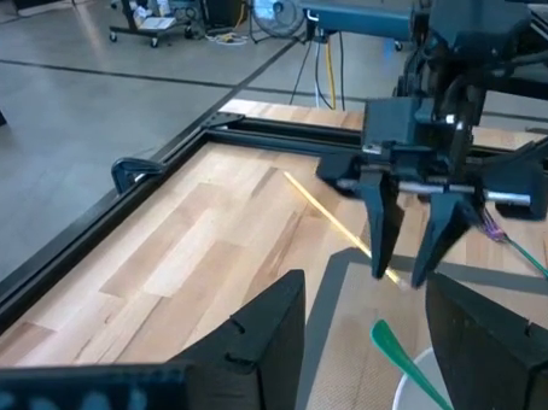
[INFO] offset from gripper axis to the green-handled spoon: 2 cm right and 11 cm down
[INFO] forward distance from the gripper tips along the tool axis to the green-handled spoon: 13 cm
